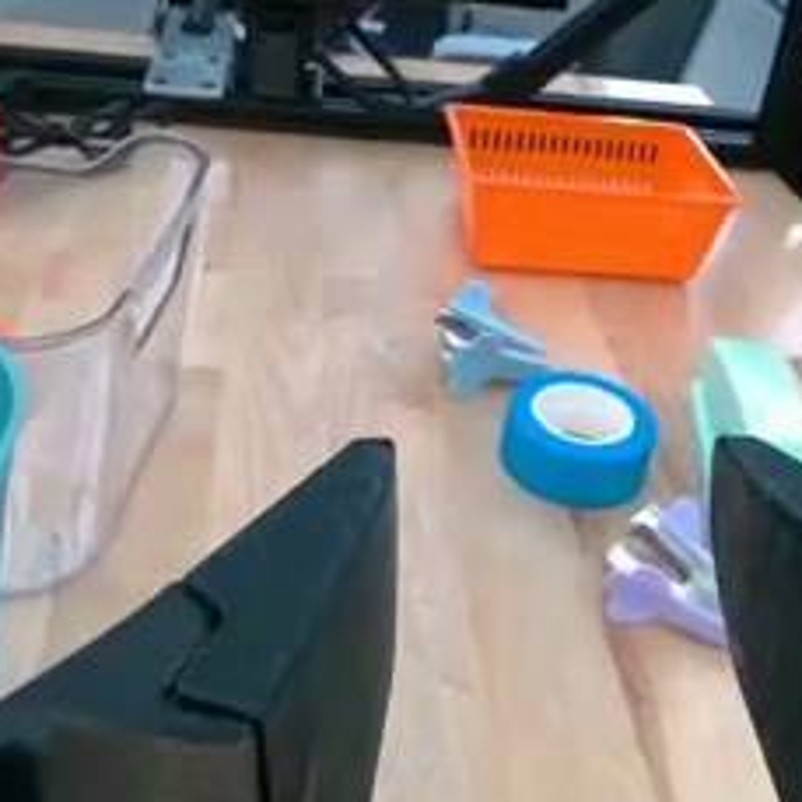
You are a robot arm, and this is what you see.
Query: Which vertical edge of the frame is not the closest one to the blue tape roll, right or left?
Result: left
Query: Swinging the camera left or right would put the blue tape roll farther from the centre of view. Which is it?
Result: left
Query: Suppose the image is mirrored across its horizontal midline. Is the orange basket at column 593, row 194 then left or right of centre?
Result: right
